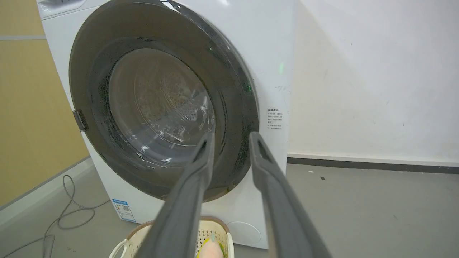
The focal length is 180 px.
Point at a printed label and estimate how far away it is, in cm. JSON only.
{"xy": [274, 114], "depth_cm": 36.4}
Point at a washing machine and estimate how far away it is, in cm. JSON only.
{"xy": [174, 67], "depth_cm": 40.6}
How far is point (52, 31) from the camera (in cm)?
41.8
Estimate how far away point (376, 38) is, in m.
0.666
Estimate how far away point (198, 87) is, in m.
0.418
